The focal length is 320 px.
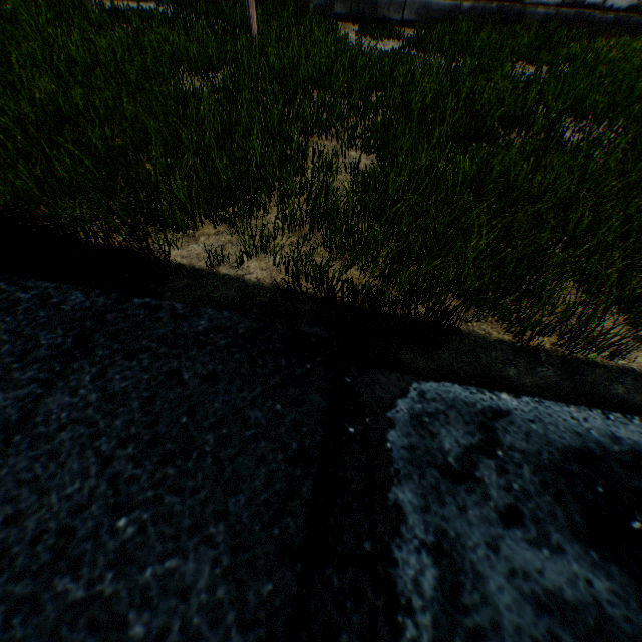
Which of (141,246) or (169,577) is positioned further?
(141,246)

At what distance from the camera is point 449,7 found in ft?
35.4

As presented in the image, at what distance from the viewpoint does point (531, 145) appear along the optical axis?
5.89 m

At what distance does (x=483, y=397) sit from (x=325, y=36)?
1089 cm

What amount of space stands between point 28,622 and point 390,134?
21.9 feet

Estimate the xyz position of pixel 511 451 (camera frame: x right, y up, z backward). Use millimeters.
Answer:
(1401, -965, -2365)

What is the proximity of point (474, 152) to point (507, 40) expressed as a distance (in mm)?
7717

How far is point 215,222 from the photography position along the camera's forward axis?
13.8 feet

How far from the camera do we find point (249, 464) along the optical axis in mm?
1893

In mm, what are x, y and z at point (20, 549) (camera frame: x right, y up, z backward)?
(-1509, -1146, -1612)

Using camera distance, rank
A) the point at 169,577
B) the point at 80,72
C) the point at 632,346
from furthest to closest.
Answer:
the point at 80,72 → the point at 632,346 → the point at 169,577

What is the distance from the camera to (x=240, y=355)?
234 cm

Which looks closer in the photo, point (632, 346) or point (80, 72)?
point (632, 346)

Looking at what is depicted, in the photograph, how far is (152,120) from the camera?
217 inches

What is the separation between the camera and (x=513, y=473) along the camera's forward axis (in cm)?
224

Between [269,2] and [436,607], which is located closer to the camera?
[436,607]

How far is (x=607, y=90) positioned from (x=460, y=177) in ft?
22.1

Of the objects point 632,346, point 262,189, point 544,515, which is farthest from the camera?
point 262,189

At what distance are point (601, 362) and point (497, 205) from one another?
2362 mm

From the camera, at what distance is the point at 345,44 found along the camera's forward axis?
28.1 ft

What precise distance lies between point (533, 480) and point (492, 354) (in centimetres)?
131

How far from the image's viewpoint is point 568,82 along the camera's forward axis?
789cm

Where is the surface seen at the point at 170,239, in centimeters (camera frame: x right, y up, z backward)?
(-178, 96, -378)
